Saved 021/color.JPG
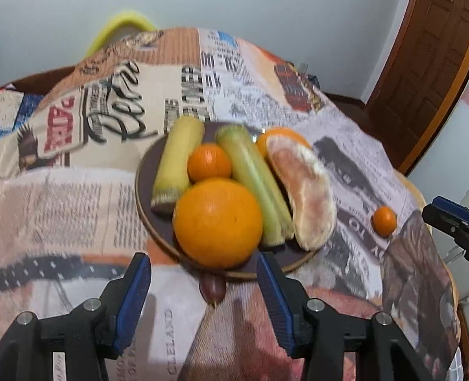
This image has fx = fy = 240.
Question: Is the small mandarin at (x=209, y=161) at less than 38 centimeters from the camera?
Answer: yes

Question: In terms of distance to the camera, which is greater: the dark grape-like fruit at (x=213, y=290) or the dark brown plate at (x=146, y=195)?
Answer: Depth comparison of the dark grape-like fruit at (x=213, y=290) and the dark brown plate at (x=146, y=195): the farther is the dark brown plate.

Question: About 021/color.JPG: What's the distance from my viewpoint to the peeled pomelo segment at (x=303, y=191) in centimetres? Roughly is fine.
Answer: The distance between the lens and the peeled pomelo segment at (x=303, y=191) is 20 centimeters.

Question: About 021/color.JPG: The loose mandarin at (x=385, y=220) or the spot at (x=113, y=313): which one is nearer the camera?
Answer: Of the loose mandarin at (x=385, y=220) and the spot at (x=113, y=313), the one in front from the camera's view is the spot at (x=113, y=313).

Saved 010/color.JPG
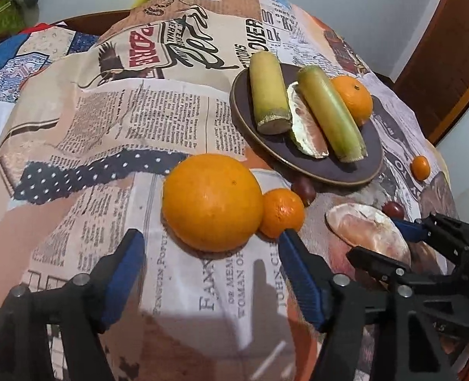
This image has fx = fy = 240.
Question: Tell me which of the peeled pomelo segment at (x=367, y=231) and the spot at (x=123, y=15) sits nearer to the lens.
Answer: Of the peeled pomelo segment at (x=367, y=231) and the spot at (x=123, y=15), nearest the camera position is the peeled pomelo segment at (x=367, y=231).

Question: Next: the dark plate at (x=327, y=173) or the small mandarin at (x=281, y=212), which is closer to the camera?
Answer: Comparing how far the dark plate at (x=327, y=173) and the small mandarin at (x=281, y=212) are from the camera, the nearer is the small mandarin.

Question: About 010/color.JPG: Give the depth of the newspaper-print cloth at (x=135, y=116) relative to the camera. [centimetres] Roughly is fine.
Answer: The newspaper-print cloth at (x=135, y=116) lies at roughly 19 centimeters from the camera.

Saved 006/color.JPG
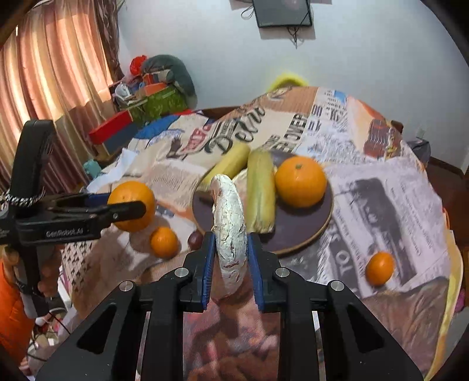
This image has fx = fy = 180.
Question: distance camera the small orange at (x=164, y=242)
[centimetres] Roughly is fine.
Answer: The small orange at (x=164, y=242) lies at roughly 19 centimeters from the camera.

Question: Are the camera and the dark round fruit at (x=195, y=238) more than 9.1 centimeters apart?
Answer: yes

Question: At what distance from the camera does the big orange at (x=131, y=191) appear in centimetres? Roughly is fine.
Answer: The big orange at (x=131, y=191) appears at a camera distance of 18 centimeters.

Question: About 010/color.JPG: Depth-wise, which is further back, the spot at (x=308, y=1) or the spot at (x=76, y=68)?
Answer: Between the spot at (x=308, y=1) and the spot at (x=76, y=68), the greater distance from the camera belongs to the spot at (x=308, y=1).

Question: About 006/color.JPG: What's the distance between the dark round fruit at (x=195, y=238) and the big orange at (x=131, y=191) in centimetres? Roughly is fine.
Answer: A straight line from the dark round fruit at (x=195, y=238) to the big orange at (x=131, y=191) would be 9 centimeters long.

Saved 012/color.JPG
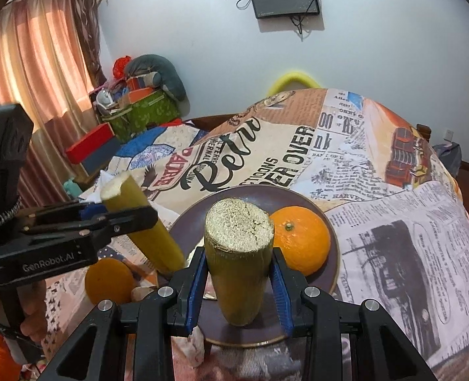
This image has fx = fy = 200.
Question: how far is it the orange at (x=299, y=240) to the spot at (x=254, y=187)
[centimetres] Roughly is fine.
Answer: The actual distance between the orange at (x=299, y=240) and the spot at (x=254, y=187) is close to 12 centimeters.

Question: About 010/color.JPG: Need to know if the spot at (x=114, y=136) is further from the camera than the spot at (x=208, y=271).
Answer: yes

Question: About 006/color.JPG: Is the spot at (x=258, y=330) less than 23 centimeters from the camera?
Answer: yes

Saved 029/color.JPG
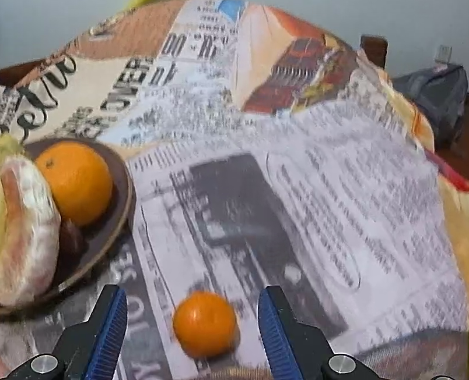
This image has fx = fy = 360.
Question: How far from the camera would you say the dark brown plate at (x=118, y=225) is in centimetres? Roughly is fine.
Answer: The distance from the camera to the dark brown plate at (x=118, y=225) is 24 centimeters.

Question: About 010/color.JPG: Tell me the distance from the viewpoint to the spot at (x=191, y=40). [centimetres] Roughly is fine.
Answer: From the lens, the spot at (x=191, y=40) is about 34 centimeters away.

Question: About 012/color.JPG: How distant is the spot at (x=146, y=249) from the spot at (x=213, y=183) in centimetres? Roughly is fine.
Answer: A straight line from the spot at (x=213, y=183) to the spot at (x=146, y=249) would be 19 centimeters long.

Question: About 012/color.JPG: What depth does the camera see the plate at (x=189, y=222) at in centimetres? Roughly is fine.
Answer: Relative to the camera, the plate at (x=189, y=222) sits at a depth of 25 centimeters.

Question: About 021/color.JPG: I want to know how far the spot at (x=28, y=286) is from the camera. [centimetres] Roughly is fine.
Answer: The distance between the lens and the spot at (x=28, y=286) is 12 centimeters.

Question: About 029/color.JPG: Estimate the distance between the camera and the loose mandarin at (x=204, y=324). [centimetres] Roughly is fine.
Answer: The camera is separated from the loose mandarin at (x=204, y=324) by 17 centimeters.

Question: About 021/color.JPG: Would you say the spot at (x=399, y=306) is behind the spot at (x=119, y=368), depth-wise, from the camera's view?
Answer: yes

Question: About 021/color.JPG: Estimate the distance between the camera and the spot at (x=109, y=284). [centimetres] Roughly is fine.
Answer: Along the camera's viewing axis, the spot at (x=109, y=284) is 8 centimeters out.

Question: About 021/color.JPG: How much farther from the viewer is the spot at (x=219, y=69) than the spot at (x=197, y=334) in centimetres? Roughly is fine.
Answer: Relative to the spot at (x=197, y=334), the spot at (x=219, y=69) is further back by 34 centimeters.

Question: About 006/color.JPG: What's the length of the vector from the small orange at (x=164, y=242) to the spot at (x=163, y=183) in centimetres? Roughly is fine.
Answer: Between the small orange at (x=164, y=242) and the spot at (x=163, y=183), the distance is 14 centimeters.

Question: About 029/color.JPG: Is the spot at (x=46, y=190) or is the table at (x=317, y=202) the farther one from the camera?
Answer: Of the spot at (x=46, y=190) and the table at (x=317, y=202), the camera is farther from the table at (x=317, y=202).

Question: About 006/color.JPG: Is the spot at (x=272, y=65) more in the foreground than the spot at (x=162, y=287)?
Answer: no

